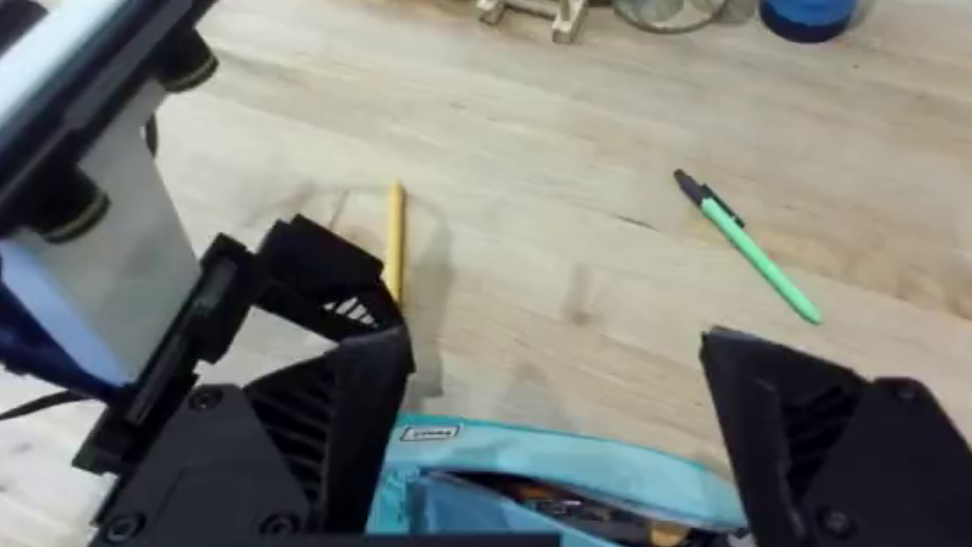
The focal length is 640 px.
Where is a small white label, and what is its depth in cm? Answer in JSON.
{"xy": [415, 433], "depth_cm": 36.4}
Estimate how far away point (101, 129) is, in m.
0.186
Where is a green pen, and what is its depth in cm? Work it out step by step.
Position in the image: (716, 211)
Edge pixels: (677, 169), (819, 320)
Size in pixels = sqrt((819 - 677)^2 + (320 - 169)^2) = 207 px
Physical size: about 14.6 cm
Depth = focal length * physical size / size in pixels = 640 * 14.6 / 207 = 45.1 cm
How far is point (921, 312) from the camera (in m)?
0.426
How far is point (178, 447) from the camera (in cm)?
12.5
